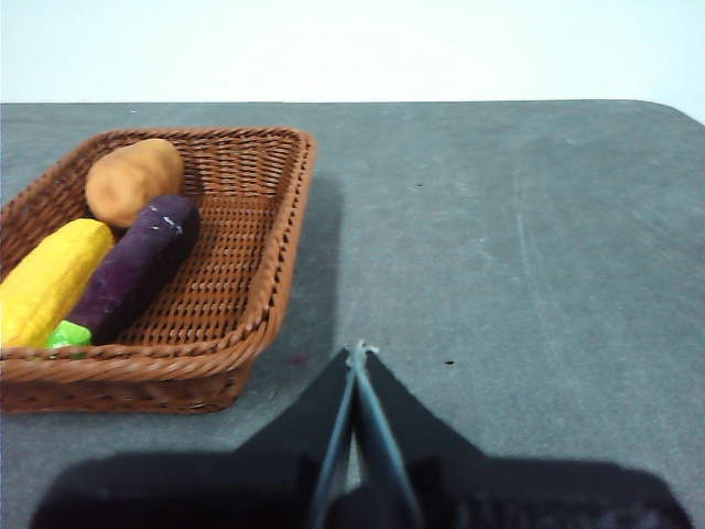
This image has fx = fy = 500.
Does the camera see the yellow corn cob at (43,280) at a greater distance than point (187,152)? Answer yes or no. no
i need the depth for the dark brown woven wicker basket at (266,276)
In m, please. about 0.257 m
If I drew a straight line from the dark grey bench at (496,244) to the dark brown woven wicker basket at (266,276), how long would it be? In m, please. about 0.209 m
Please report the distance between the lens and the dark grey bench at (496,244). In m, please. about 0.394 m
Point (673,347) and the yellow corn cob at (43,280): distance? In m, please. about 0.360 m
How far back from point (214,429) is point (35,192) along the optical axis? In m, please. about 0.076 m
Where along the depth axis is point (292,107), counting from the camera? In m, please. about 0.673 m
